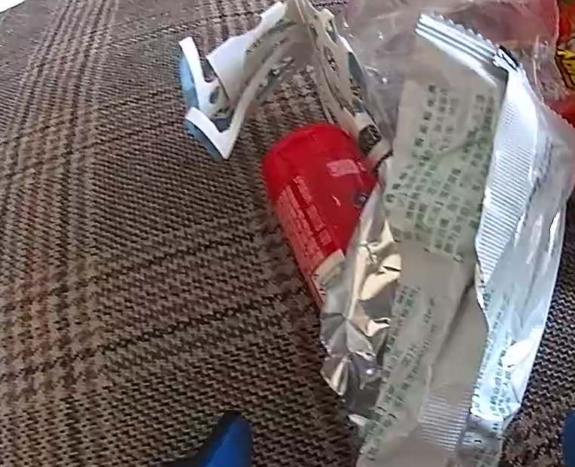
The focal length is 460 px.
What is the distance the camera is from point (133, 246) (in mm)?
167

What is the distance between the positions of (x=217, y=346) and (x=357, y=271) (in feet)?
0.19

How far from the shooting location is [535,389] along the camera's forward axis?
4.85 inches

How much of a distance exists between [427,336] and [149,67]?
0.22 metres

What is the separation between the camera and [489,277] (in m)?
0.09

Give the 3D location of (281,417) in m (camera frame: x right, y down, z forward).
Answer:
(-0.003, 0.052, 0.126)

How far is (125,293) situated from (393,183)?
10.1cm

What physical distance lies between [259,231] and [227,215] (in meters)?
0.01

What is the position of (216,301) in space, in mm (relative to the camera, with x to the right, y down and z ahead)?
(-24, 22, 151)

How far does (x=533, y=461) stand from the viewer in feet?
0.36

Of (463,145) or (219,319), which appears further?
(219,319)

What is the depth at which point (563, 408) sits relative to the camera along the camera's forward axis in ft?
0.39

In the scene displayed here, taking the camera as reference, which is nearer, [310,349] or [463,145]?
[463,145]

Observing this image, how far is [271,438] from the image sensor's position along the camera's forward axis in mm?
122

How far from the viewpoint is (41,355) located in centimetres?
14.2

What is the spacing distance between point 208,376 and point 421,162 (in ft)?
0.29

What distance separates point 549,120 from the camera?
10.5 cm

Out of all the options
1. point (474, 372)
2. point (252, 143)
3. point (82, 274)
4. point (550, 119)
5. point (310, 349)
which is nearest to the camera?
point (474, 372)

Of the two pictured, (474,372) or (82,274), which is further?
(82,274)

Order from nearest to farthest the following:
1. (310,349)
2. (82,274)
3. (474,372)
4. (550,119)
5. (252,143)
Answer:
(474,372)
(550,119)
(310,349)
(82,274)
(252,143)

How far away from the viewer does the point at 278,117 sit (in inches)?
8.11

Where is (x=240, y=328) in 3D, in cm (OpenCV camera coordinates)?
(-1.5, 2.9, 14.5)

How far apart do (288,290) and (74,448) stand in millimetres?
88
